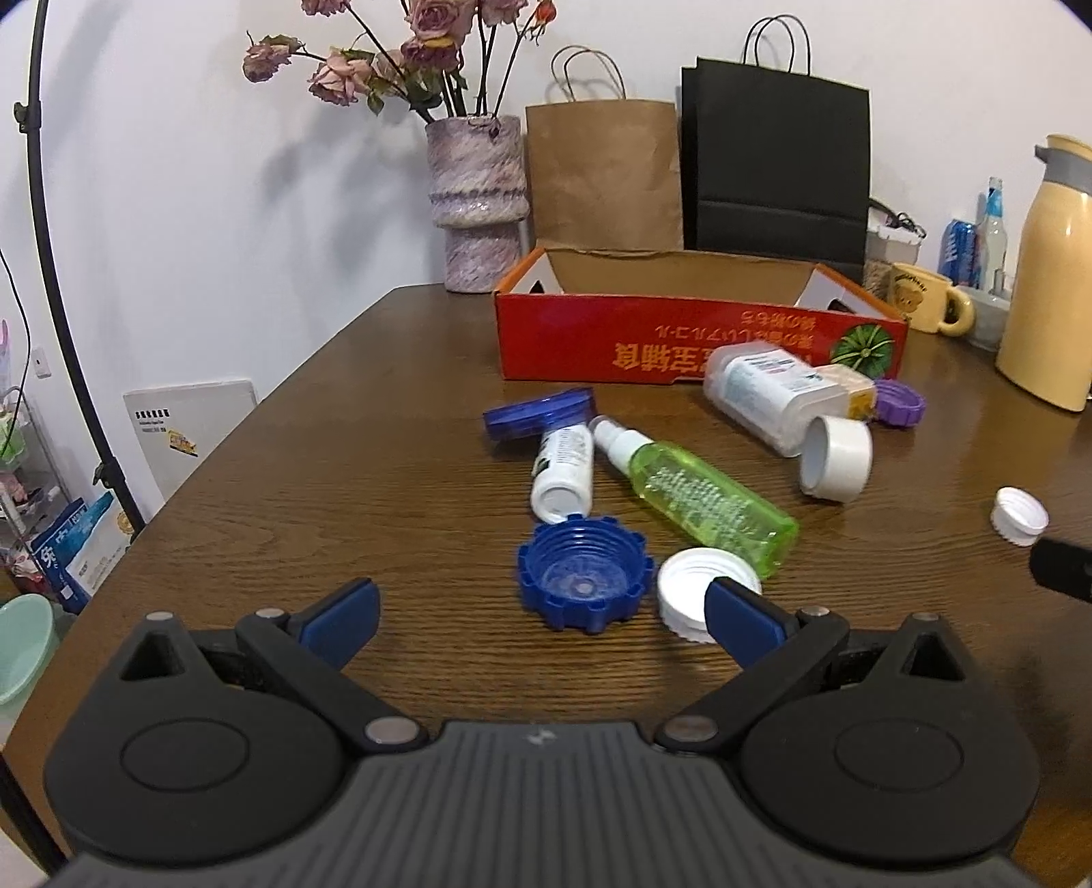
[request] From this photo, how wide is the blue cap seen at x=585, y=572, in centimetres? Use a full sentence.
[reply] Width-wise, the blue cap seen at x=585, y=572 comes in at 5.1 centimetres.
[request] Which is the closer of the two, the white cap seen at x=684, y=578 or the red box? Use a full sentence.
[reply] Of the white cap seen at x=684, y=578 and the red box, the camera is closer to the white cap.
[request] how far is it the red box seen at x=578, y=315 to the blue cap seen at x=585, y=572
Measure in centimetres. Use a full sentence.
[reply] The red box seen at x=578, y=315 and the blue cap seen at x=585, y=572 sit about 21.5 centimetres from each other.
[request] Along the viewing direction, how far away is the blue cap seen at x=585, y=572, in centimetres? Use a full sentence.
[reply] The estimated depth of the blue cap seen at x=585, y=572 from the camera is 19.9 centimetres.
